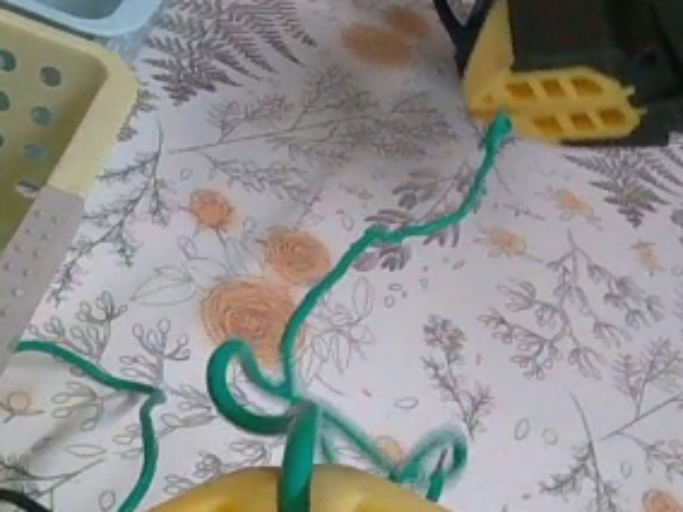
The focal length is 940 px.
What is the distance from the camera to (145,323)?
32.1cm

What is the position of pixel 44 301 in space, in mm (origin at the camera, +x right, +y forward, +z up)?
(-100, 312, -15)

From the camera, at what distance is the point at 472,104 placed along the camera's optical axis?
33.2 cm

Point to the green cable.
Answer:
(297, 441)

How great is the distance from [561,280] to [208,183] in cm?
16.0

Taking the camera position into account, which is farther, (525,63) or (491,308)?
(491,308)

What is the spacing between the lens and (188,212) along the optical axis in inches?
14.35

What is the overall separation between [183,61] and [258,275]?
131 millimetres

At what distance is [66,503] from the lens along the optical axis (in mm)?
268

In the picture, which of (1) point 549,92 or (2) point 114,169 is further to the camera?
(2) point 114,169

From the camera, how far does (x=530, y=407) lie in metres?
0.359

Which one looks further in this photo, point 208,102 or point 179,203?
point 208,102

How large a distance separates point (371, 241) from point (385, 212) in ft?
0.077

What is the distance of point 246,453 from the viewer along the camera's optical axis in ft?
0.990

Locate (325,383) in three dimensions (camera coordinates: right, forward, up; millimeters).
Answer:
(-6, 332, -44)

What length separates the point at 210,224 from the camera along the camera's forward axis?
1.197ft

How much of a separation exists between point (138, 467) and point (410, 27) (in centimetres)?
32.7

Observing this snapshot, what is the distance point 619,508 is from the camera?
0.342m
